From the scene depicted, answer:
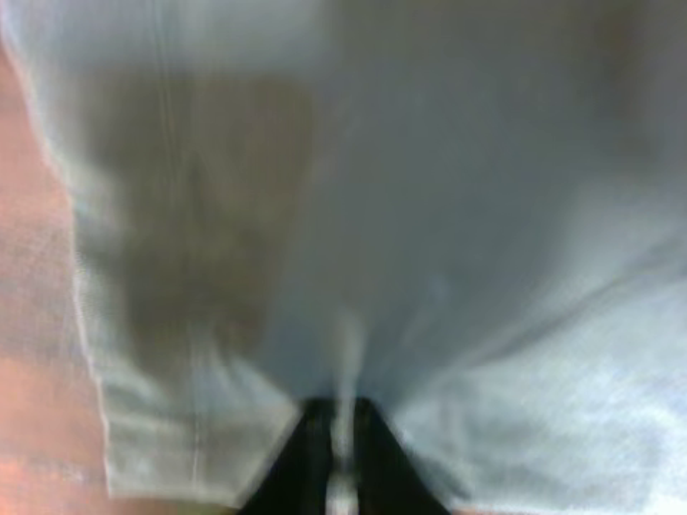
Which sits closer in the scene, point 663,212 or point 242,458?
point 663,212

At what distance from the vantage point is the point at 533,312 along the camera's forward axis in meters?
0.083

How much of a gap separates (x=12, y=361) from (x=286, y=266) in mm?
58

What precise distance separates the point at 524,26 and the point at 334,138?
0.029m

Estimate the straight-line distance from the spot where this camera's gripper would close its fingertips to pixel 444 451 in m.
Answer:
0.025

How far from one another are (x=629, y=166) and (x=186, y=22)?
0.219ft

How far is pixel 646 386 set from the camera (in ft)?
0.303

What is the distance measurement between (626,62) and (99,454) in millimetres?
121

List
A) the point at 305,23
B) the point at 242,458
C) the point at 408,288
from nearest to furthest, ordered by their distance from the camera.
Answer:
the point at 305,23
the point at 408,288
the point at 242,458

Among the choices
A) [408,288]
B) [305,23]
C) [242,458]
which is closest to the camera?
[305,23]

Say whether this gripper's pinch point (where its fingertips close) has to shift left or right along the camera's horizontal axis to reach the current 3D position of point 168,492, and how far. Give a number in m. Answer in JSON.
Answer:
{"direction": "left", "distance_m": 0.039}

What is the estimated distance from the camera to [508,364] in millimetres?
89

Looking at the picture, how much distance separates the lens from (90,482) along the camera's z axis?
4.14 inches

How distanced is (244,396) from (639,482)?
0.093 m

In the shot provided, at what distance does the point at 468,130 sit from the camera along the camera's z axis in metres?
0.068

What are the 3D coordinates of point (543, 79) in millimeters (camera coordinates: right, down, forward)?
(28, -25, 64)

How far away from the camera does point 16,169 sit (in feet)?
0.227

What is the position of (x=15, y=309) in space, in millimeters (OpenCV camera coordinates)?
(-58, 9, 82)

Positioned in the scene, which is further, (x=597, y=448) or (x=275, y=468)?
(x=597, y=448)

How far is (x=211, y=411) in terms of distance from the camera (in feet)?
0.307

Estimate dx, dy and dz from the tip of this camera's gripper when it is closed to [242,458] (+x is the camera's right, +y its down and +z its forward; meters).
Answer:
(-0.021, 0.010, 0.005)

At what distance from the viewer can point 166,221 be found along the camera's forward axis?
7.3cm

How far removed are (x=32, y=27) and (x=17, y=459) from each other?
0.296 feet

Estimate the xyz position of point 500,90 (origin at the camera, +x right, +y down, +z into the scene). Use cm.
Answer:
(2.2, -2.3, 6.5)

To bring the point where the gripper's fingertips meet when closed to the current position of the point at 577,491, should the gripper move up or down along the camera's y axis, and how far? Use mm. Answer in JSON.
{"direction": "down", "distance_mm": 21}

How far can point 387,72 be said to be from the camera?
6.3cm
